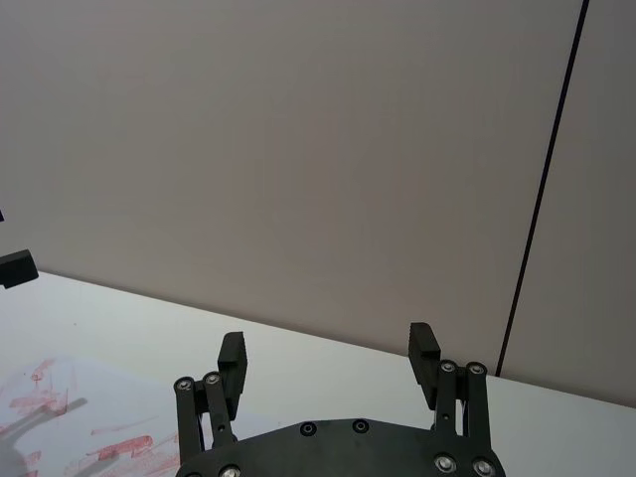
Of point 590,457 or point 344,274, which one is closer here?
point 590,457

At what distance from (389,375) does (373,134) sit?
266 millimetres

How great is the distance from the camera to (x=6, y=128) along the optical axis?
0.563 metres

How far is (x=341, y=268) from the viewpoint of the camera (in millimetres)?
476

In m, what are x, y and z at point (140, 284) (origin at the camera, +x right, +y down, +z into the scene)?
(-0.264, 0.068, 0.573)

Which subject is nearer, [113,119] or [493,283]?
[493,283]

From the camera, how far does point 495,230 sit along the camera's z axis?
41.5 cm

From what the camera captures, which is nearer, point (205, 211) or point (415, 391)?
point (415, 391)

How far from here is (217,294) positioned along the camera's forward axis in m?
0.539

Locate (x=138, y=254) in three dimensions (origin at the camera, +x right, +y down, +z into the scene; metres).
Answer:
(-0.260, 0.023, 0.558)

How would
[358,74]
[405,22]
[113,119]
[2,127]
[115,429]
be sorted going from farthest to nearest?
1. [2,127]
2. [113,119]
3. [358,74]
4. [405,22]
5. [115,429]

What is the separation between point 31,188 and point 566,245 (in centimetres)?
71.8

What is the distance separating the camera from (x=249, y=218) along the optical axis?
0.491 meters

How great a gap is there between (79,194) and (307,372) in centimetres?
41.5

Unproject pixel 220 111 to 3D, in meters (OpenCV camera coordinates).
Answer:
(-0.119, -0.152, 0.464)

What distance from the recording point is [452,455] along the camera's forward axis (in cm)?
9.1

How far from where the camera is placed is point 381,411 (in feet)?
1.267

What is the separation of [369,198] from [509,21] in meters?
0.213

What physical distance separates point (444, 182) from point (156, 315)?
405mm

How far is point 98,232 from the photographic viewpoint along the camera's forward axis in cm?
56.9

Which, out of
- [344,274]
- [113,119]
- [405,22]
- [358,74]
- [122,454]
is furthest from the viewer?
[113,119]

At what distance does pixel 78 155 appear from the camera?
0.540m

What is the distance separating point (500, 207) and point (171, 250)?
42.0 centimetres
